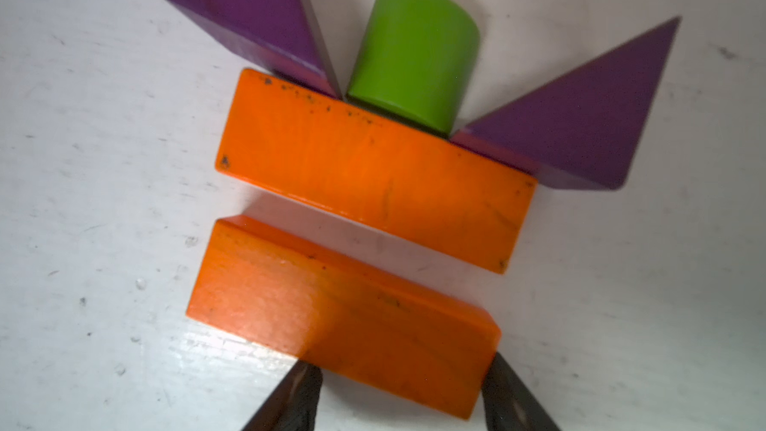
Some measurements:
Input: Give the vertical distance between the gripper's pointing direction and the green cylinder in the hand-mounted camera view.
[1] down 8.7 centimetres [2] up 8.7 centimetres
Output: 2
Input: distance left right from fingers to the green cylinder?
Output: Right 0.3 centimetres
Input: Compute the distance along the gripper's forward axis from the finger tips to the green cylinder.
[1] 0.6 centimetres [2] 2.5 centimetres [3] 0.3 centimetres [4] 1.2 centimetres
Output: 2
